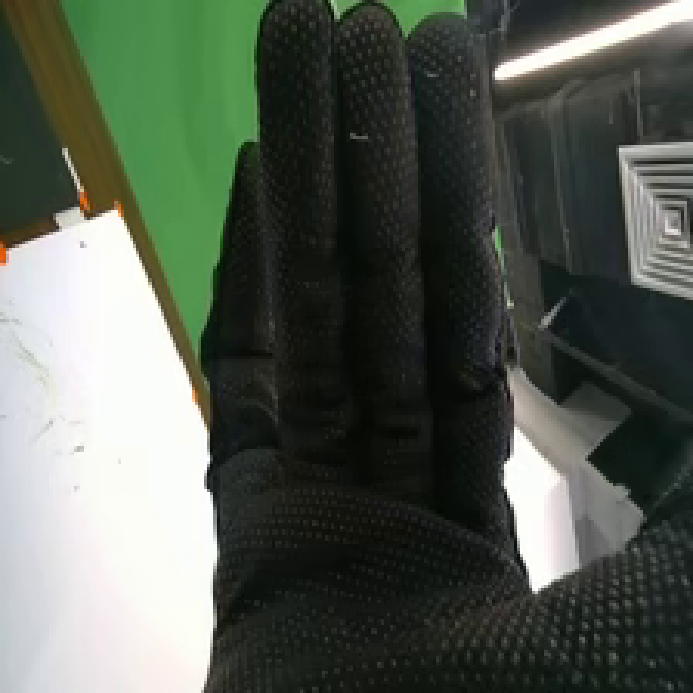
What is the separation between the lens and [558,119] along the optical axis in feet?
8.682

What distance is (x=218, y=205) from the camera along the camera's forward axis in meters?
1.228

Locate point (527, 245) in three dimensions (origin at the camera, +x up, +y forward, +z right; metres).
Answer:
(0.518, 3.258, 1.663)

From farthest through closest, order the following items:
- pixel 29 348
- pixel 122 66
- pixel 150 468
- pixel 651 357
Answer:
pixel 651 357, pixel 122 66, pixel 150 468, pixel 29 348

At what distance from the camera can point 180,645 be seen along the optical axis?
0.946ft

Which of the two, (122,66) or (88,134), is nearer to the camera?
(88,134)

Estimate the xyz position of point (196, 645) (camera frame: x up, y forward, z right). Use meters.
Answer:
(-0.150, 0.308, -0.136)

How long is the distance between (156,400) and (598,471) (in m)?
3.305

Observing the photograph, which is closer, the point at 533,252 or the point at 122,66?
the point at 122,66

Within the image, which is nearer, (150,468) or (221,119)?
(150,468)

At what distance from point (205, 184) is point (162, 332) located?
874 mm

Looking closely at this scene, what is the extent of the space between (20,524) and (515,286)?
3.904 m

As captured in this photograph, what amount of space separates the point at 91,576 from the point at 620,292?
309.8 centimetres

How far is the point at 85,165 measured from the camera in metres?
0.379

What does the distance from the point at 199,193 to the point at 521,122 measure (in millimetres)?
2775

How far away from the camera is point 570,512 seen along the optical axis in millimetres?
2949

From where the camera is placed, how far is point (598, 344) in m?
2.712

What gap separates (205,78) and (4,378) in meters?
1.136

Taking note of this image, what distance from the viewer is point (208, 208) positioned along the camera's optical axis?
1.223m

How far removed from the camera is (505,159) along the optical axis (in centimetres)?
327.5

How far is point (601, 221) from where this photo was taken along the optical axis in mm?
2466

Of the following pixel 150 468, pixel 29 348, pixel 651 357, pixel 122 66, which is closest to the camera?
pixel 29 348

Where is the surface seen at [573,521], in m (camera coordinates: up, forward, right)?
(-0.852, 2.962, 1.914)
